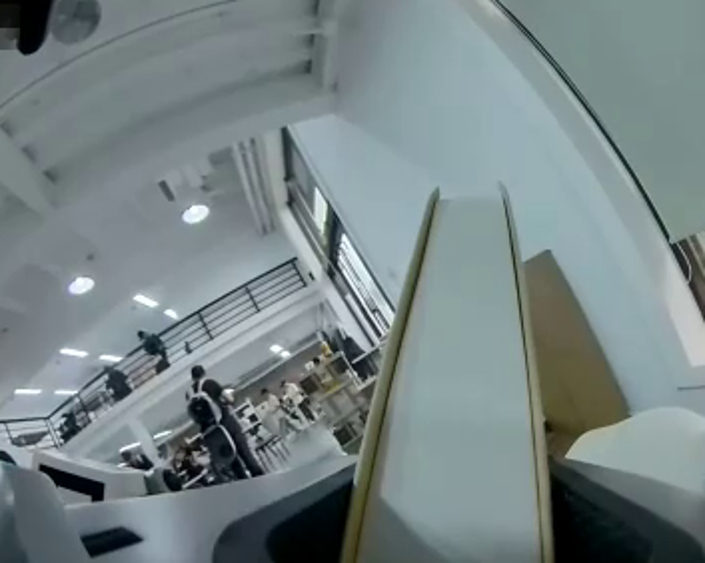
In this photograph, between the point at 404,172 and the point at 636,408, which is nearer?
the point at 636,408

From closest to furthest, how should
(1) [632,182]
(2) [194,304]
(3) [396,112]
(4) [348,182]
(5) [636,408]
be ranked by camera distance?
(1) [632,182] → (5) [636,408] → (3) [396,112] → (4) [348,182] → (2) [194,304]

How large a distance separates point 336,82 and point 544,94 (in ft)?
5.30

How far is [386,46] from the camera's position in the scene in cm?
140.4

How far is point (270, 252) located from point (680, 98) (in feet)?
21.35

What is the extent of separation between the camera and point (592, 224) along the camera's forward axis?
0.79 metres

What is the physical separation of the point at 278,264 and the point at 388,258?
14.062 feet

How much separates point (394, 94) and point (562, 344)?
1559 mm

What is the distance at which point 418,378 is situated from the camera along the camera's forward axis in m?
0.10

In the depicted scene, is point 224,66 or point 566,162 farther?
point 224,66

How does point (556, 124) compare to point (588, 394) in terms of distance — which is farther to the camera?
point (588, 394)

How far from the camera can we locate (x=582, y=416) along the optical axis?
3.558 ft

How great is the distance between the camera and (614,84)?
0.66 m

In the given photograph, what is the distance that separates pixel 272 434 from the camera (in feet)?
14.09

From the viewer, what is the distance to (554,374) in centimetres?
120.3

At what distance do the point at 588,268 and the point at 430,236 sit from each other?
42.65 inches

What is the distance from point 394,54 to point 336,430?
3150 mm

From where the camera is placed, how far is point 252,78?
75.54 inches

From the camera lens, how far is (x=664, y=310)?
611 millimetres

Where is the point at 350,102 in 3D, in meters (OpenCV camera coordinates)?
(-0.075, -1.203, 1.966)

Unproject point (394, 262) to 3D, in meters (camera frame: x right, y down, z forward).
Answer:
(0.335, -0.157, 2.481)

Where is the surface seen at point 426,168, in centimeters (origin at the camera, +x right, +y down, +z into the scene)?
(36.9, -61.8, 156.2)

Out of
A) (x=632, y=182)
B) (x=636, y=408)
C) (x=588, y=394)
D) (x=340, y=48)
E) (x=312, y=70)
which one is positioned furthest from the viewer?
(x=312, y=70)
